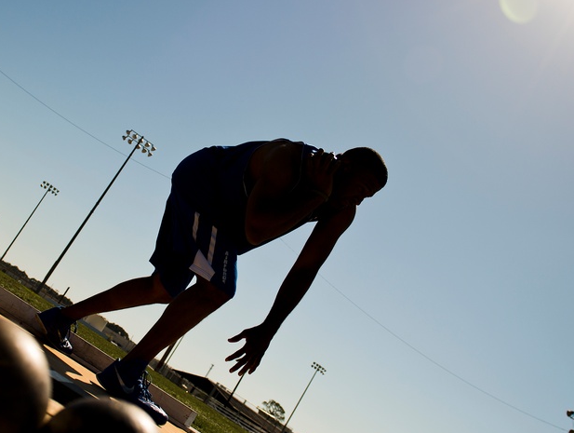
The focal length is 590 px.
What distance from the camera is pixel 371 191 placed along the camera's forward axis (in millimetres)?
3662

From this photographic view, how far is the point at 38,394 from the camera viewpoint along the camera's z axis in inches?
51.9

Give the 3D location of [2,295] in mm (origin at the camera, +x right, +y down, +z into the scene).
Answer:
(-2093, 579, 4442)

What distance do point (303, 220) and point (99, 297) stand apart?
145 cm

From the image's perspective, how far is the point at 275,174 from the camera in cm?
311

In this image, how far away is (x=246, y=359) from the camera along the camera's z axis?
3.43m

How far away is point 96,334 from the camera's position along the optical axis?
151ft

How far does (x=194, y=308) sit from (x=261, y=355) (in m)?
0.50

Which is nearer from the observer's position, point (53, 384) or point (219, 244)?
point (53, 384)

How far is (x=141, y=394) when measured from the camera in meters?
3.52

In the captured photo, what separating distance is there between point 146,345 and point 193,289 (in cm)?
42

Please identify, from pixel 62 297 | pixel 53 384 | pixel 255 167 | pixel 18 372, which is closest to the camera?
pixel 18 372

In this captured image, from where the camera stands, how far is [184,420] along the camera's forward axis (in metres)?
5.55

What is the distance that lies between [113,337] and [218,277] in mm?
73934

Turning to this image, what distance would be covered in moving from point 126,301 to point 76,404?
2.74 metres

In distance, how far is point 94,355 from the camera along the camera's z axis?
514cm

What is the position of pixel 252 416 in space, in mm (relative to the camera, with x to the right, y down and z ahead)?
(-3862, 22459, 67543)

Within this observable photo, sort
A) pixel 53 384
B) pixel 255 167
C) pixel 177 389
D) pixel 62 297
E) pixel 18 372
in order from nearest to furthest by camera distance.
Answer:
1. pixel 18 372
2. pixel 53 384
3. pixel 255 167
4. pixel 177 389
5. pixel 62 297

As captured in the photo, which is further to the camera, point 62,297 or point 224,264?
point 62,297

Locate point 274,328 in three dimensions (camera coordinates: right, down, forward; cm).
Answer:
(-7, 65, 351)

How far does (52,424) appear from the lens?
129 centimetres

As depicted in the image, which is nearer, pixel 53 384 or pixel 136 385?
pixel 53 384

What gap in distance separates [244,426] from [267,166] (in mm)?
49029
